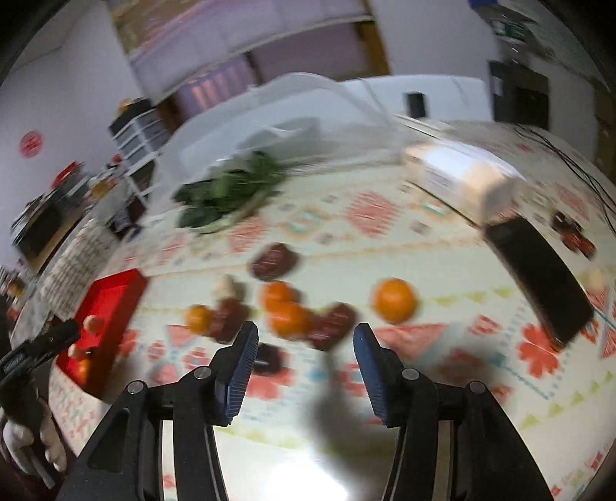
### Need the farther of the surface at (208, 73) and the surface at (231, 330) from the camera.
surface at (208, 73)

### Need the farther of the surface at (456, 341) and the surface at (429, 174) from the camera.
surface at (429, 174)

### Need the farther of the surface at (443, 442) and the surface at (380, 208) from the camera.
surface at (380, 208)

